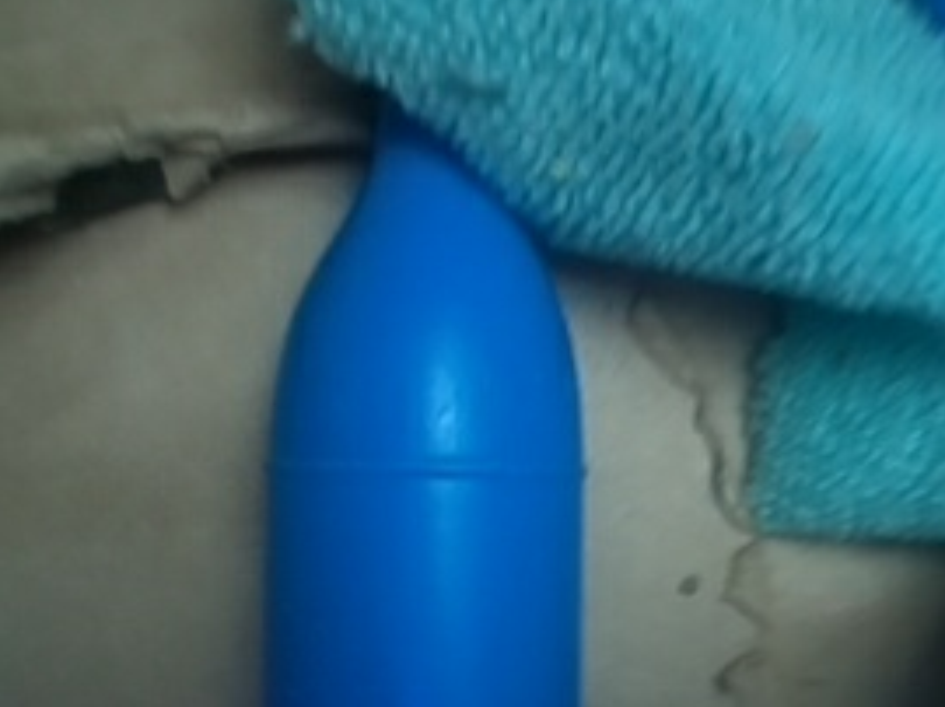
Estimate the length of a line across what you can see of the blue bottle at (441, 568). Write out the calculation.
True span: about 3.2 cm
Opposite edges: (267, 568), (579, 568)
Span in the image = 579 - 267 = 312 px
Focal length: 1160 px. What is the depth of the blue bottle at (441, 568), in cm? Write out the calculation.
Distance = focal length * true span / span in the image = 1160 * 3.2 / 312 = 11.9 cm
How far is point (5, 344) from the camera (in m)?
0.134
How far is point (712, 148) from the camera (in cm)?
10.7
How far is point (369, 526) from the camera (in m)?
0.114
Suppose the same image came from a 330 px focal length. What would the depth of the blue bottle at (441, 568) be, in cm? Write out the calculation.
Distance = focal length * true span / span in the image = 330 * 3.2 / 312 = 3.4 cm
